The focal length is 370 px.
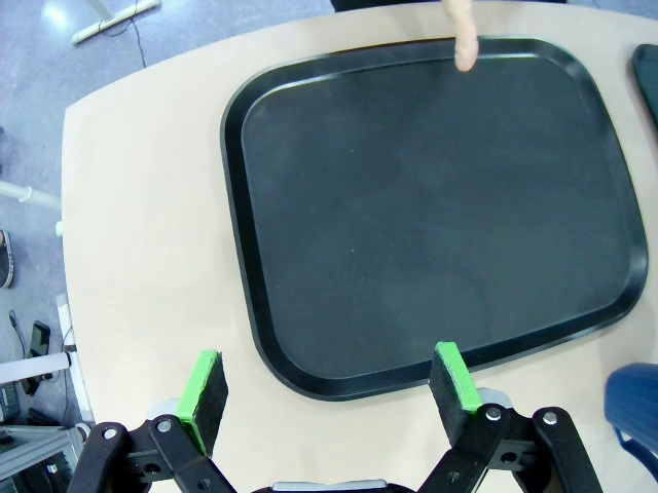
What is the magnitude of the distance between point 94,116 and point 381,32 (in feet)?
0.96

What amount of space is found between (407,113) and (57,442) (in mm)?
1589

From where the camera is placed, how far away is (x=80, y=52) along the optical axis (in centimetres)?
137.0

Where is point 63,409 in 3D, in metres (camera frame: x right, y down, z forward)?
(-1.098, 0.648, 1.171)

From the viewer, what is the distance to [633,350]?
25.2 cm

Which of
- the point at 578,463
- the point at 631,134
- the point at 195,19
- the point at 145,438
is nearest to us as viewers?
the point at 578,463

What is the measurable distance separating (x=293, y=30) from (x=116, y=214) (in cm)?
23.2

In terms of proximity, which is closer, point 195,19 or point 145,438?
point 145,438

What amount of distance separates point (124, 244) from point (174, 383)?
12.6 centimetres

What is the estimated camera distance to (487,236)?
268 mm

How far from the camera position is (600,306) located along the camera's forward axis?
0.836ft

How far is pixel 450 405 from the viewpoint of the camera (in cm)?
10.8

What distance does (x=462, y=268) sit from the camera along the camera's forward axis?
10.50 inches

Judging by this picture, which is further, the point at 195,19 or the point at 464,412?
the point at 195,19

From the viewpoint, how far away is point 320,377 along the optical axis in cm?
26.6

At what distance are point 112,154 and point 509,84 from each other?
1.205 ft

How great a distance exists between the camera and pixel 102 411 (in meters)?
0.28

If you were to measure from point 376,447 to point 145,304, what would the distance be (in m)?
0.22

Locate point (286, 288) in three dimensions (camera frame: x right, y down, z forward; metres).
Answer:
(-0.031, 0.026, 0.275)

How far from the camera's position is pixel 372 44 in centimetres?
29.4

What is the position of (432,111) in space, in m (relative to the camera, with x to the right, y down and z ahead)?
(0.085, -0.115, 0.280)

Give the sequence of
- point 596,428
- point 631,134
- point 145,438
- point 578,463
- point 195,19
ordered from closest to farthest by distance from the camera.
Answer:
1. point 578,463
2. point 145,438
3. point 596,428
4. point 631,134
5. point 195,19

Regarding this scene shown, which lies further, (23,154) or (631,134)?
(23,154)
